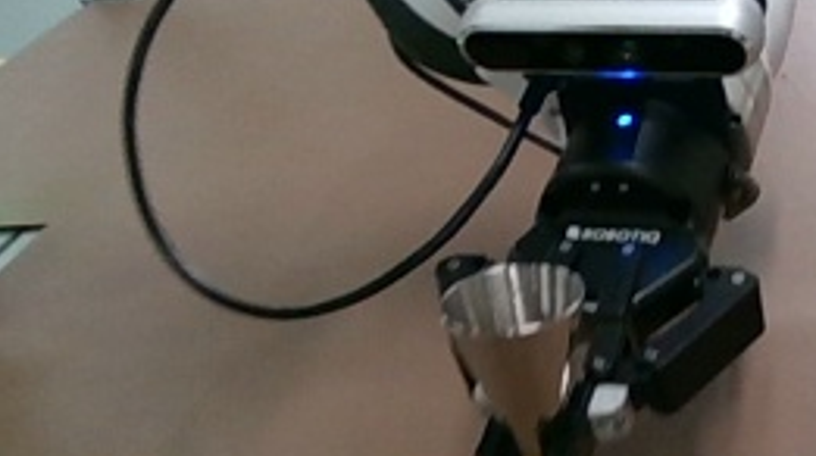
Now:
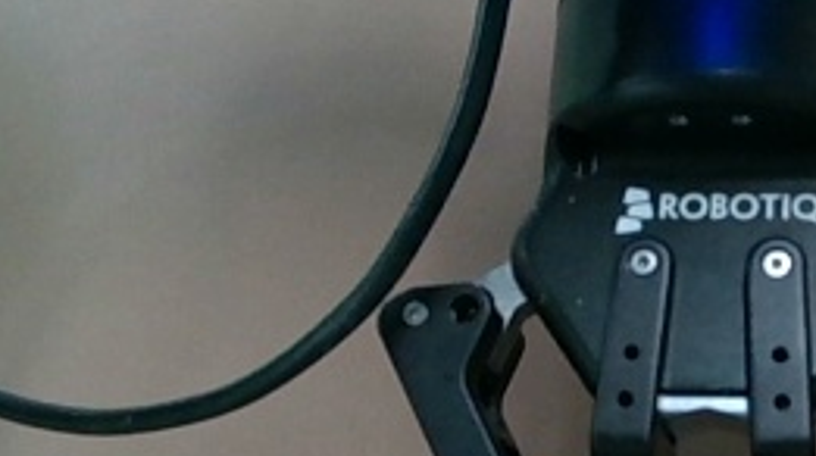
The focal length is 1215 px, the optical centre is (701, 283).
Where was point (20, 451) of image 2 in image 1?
out of view
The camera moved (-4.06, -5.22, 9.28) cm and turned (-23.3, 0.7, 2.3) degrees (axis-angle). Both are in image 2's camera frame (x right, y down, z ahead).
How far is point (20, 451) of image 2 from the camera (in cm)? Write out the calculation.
In image 1: out of view, so can't triangulate
Depth ≈ 39.5 cm
